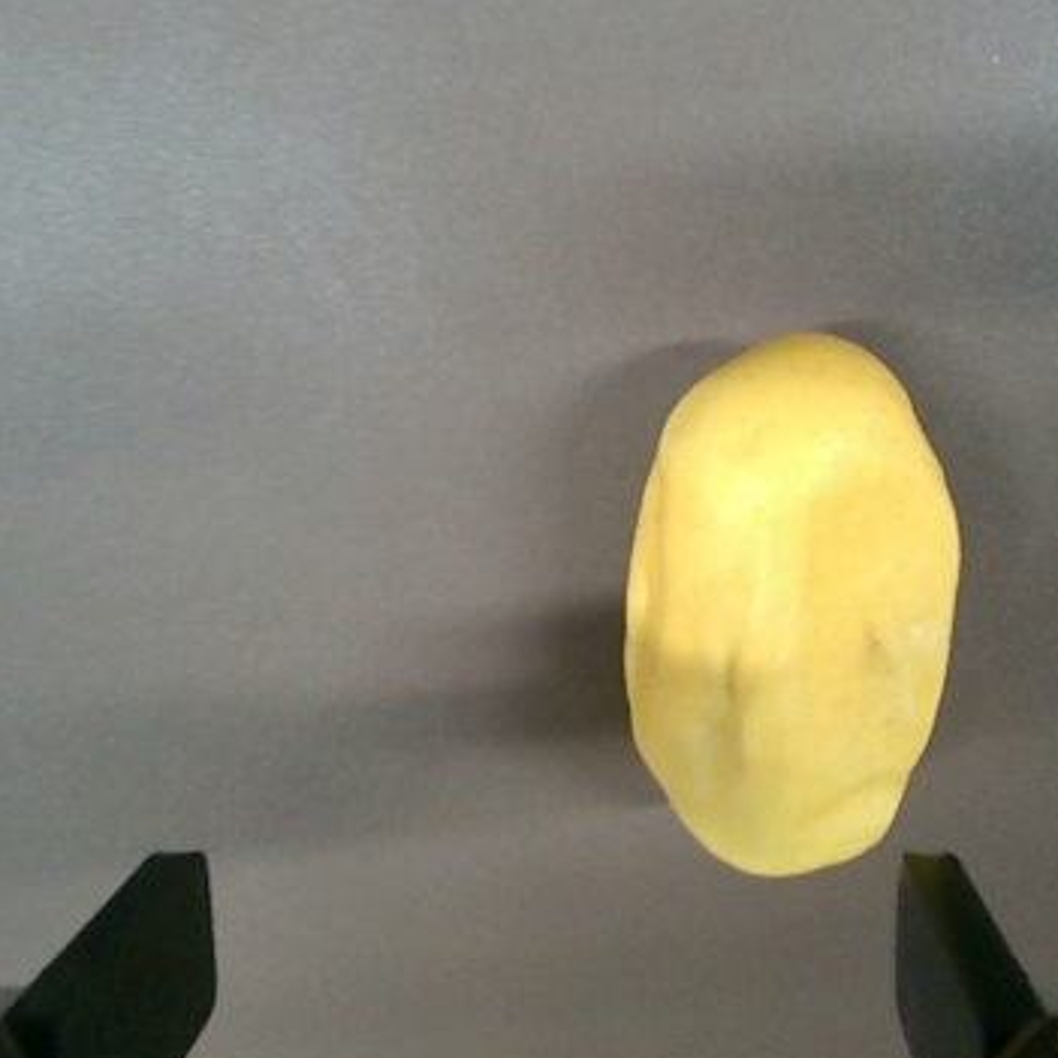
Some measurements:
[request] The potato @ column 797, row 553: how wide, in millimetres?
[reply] 52 millimetres
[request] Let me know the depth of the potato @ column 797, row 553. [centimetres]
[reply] 17.3 centimetres
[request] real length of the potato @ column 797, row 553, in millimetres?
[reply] 87 millimetres
